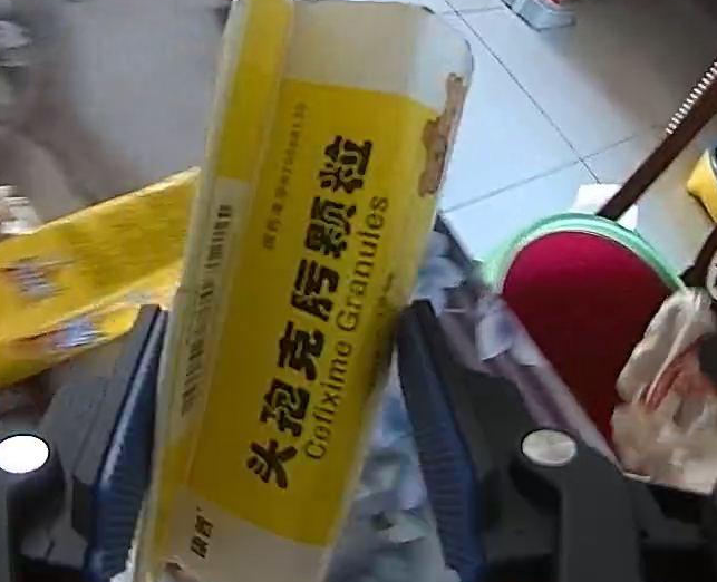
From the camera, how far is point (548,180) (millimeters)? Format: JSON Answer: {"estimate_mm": 1696}
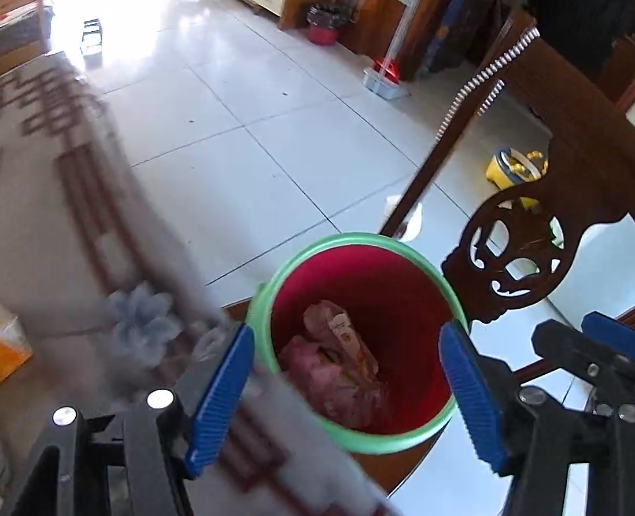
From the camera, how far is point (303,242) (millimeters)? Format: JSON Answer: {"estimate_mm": 1243}
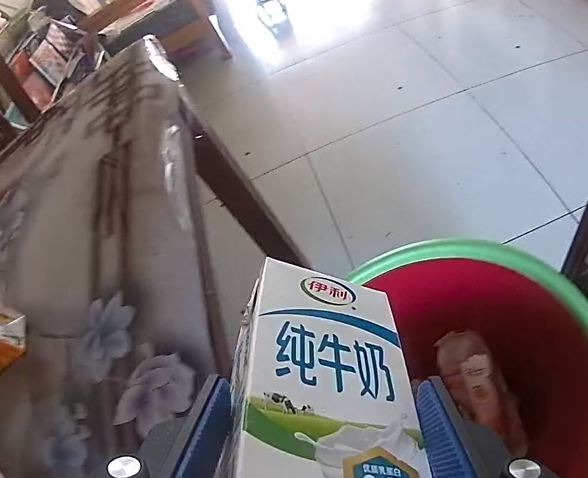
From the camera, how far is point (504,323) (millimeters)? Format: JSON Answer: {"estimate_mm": 316}
